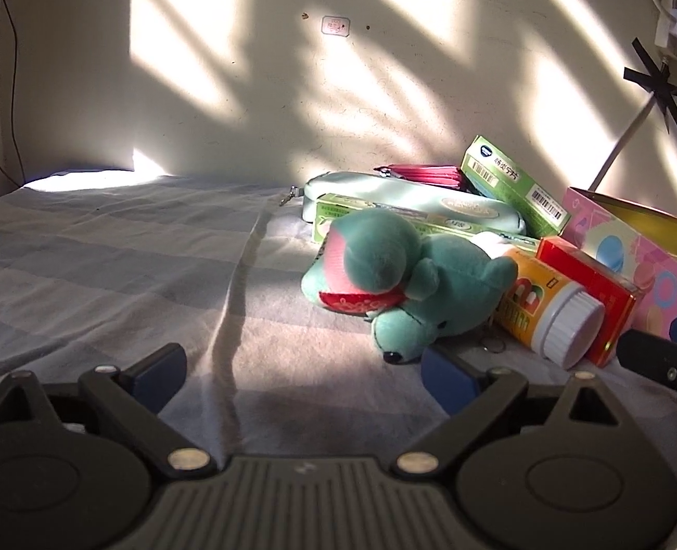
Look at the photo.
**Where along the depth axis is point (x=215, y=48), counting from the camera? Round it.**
Roughly 41 cm from the viewpoint.

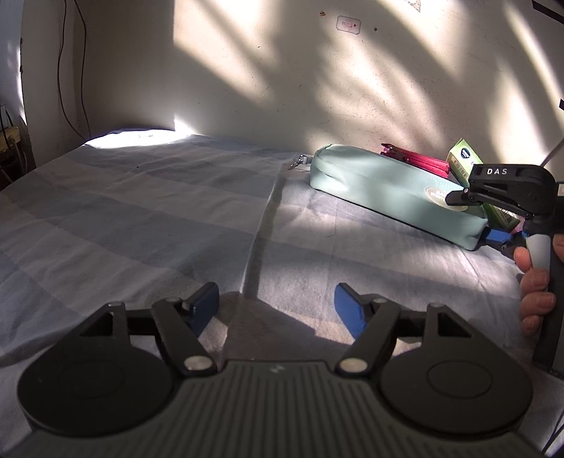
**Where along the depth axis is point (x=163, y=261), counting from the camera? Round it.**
Roughly 18 cm from the viewpoint.

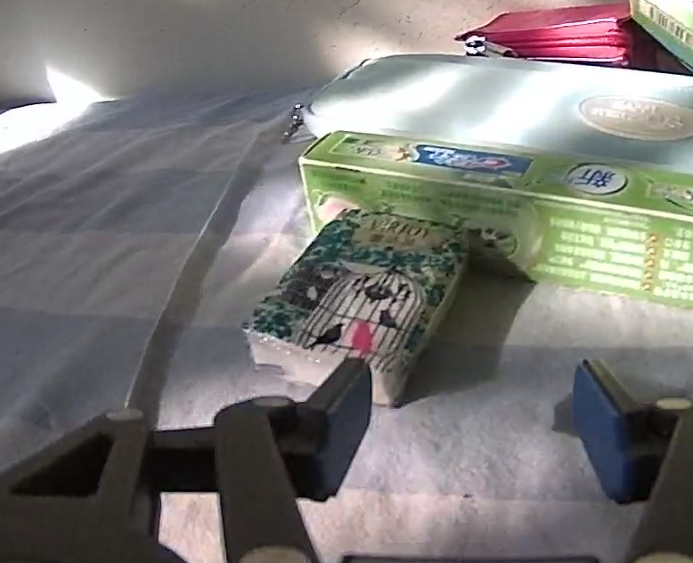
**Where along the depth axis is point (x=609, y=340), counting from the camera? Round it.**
Roughly 22 cm from the viewpoint.

